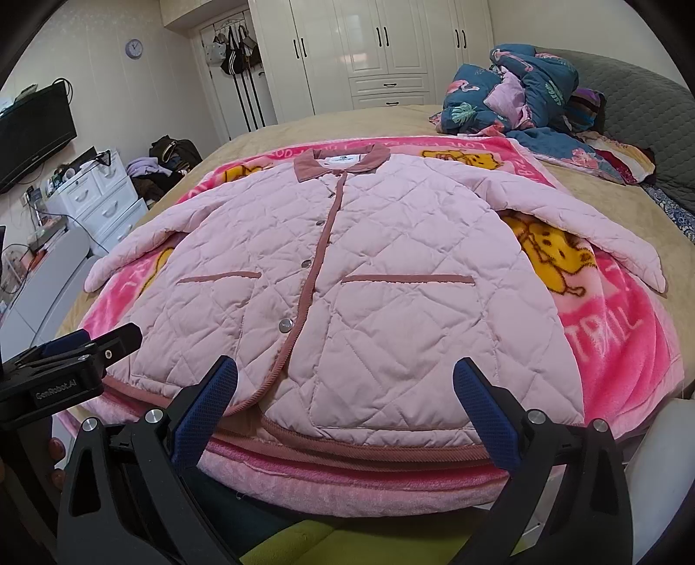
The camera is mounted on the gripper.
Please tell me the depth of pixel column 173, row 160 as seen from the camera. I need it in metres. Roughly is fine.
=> 1.7 metres
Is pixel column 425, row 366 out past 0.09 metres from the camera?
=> yes
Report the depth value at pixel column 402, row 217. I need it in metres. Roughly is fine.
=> 0.4 metres
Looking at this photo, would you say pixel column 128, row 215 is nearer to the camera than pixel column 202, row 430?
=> no
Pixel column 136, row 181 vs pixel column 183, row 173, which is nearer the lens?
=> pixel column 136, row 181
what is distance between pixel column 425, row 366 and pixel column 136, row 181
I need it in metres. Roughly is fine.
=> 2.0 metres
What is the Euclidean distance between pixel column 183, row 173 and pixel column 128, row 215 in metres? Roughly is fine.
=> 0.6 metres
